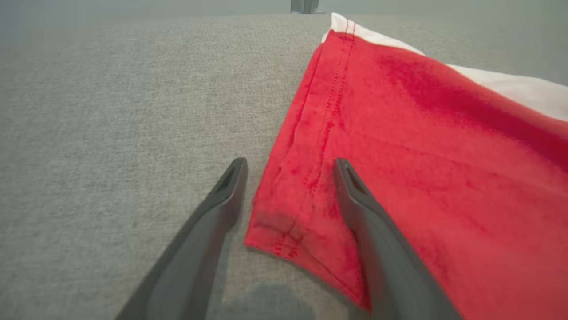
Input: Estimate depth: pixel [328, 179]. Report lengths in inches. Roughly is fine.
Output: 4
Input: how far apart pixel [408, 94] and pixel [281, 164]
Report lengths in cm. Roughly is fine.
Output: 9
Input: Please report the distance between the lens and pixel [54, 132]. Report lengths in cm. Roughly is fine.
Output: 11
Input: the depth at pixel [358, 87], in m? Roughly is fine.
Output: 0.13
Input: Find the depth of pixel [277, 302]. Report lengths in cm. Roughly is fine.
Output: 8
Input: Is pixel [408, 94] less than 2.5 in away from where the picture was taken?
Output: no
